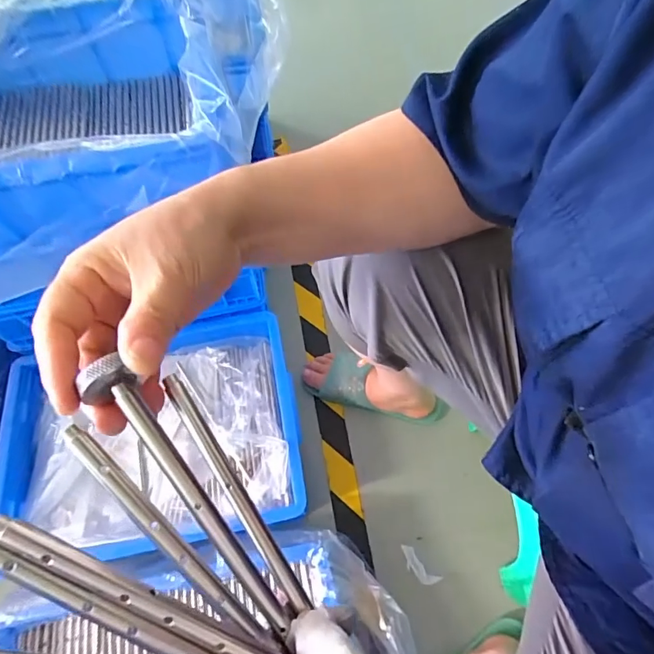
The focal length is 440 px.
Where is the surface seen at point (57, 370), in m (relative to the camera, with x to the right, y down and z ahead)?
(-0.110, 0.018, 0.179)

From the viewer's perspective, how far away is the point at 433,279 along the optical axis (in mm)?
358

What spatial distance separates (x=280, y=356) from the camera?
2.176 feet

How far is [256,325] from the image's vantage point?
703 mm

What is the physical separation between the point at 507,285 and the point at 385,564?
1.481ft

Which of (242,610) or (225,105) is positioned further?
(225,105)

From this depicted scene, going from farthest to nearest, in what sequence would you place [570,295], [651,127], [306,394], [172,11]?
[306,394] > [172,11] > [570,295] > [651,127]

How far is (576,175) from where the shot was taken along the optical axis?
19.9cm

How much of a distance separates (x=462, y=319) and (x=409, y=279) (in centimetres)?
6.1

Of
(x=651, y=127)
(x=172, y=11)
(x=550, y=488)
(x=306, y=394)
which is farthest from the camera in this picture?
(x=306, y=394)

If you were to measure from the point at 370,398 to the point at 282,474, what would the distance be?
7.02 inches

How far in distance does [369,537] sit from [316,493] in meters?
0.10

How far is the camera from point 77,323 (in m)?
0.20

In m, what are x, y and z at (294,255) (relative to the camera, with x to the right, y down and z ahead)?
(-0.020, -0.045, 0.277)

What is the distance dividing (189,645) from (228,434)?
17.42 inches

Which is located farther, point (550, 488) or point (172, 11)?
point (172, 11)

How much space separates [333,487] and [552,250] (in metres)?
0.55

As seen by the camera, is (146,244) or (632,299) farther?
(146,244)

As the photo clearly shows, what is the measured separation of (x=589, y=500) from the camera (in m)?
0.27

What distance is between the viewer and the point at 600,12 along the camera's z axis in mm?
177

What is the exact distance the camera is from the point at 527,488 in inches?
14.25

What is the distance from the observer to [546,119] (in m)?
0.22

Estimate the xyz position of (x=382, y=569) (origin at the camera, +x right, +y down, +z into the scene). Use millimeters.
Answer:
(78, 339, 614)
